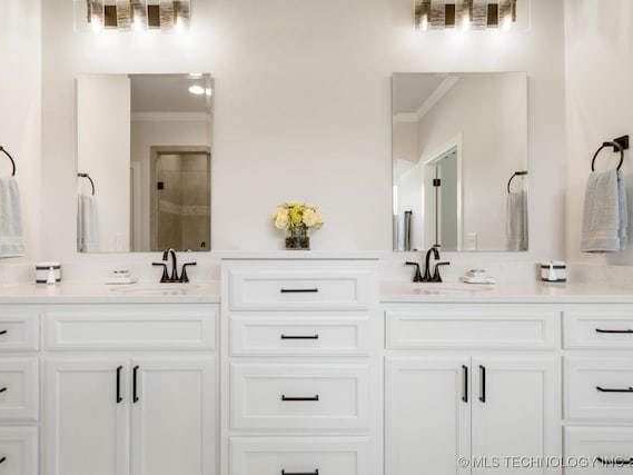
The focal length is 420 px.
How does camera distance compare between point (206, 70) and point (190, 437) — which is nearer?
point (190, 437)

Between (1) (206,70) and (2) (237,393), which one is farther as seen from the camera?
(1) (206,70)

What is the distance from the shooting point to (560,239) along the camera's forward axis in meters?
2.38

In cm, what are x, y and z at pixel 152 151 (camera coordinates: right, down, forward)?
(-92, -48, 230)

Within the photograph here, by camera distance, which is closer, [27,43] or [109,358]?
[109,358]

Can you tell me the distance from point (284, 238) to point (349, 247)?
37 cm

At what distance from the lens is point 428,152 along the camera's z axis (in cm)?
232

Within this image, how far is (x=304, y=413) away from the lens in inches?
65.5

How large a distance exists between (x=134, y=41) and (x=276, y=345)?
6.22ft

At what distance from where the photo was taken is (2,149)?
6.36 ft

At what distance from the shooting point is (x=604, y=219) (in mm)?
1961

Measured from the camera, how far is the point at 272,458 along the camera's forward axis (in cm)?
166

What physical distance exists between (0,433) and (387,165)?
7.13ft

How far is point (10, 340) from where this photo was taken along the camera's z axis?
1.63 metres

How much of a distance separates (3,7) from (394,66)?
2.06 metres

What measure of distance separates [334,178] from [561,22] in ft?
5.12

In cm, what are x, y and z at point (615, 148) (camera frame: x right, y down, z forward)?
(143, -43, 203)

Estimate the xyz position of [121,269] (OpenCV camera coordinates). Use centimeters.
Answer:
(-109, 18, 230)

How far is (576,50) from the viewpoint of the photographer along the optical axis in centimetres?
231

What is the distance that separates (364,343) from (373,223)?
854 mm

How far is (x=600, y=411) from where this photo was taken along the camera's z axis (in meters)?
1.68
